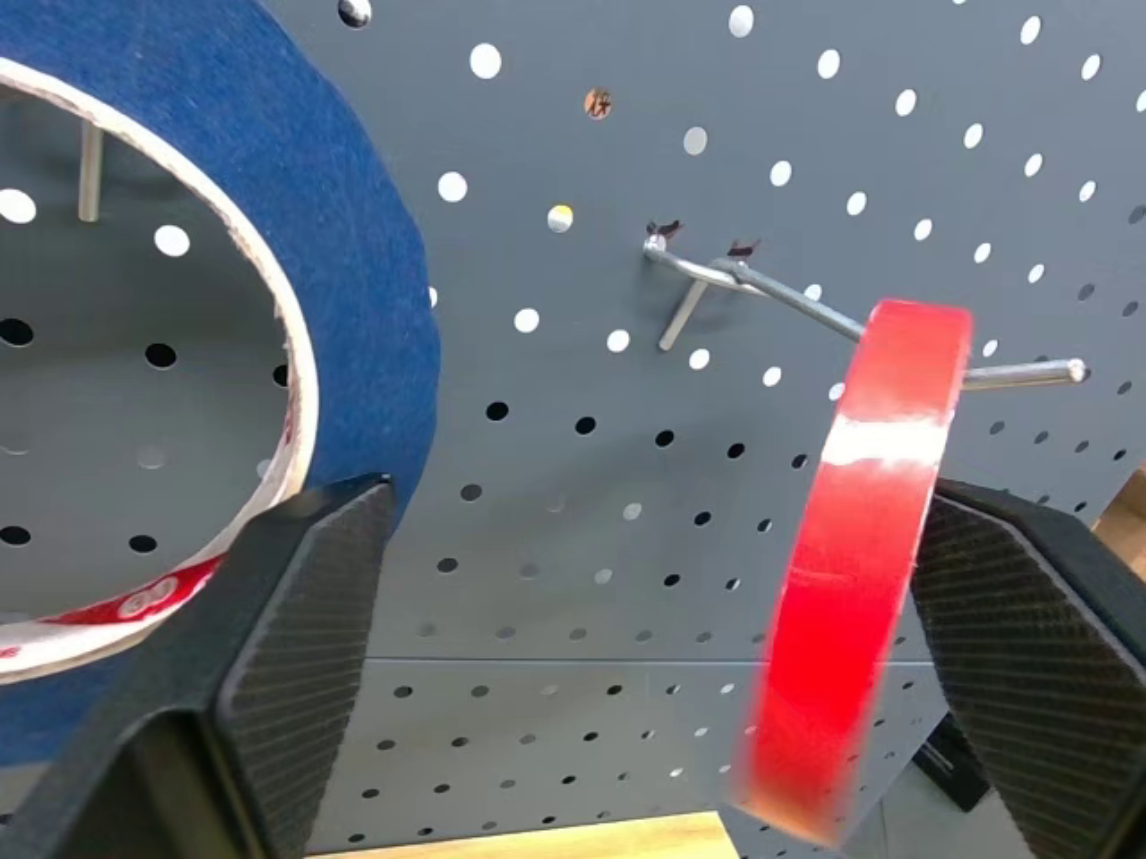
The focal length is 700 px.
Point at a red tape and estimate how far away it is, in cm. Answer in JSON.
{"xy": [853, 559], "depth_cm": 8.6}
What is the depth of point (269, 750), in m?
0.063
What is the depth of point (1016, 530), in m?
0.076
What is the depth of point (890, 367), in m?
0.091
